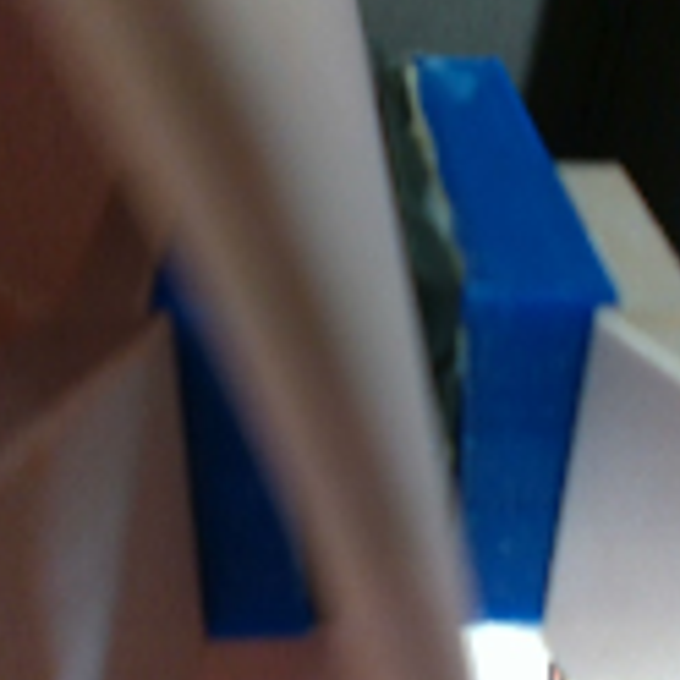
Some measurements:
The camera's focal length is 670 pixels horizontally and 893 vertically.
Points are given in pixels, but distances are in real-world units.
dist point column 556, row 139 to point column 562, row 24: 77 millimetres
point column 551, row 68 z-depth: 629 millimetres
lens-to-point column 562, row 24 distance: 621 millimetres
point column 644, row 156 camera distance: 653 millimetres
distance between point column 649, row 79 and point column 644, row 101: 15 millimetres
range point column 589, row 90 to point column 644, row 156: 74 millimetres
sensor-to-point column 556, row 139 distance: 644 millimetres
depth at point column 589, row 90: 637 millimetres
